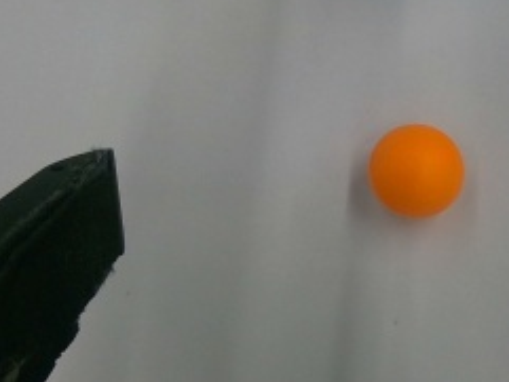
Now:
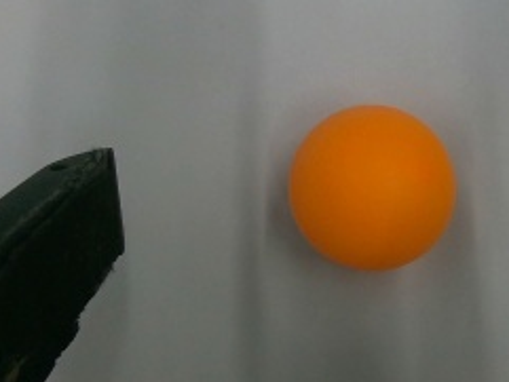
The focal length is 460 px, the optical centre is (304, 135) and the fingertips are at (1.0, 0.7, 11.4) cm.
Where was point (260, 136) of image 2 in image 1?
[341, 145]
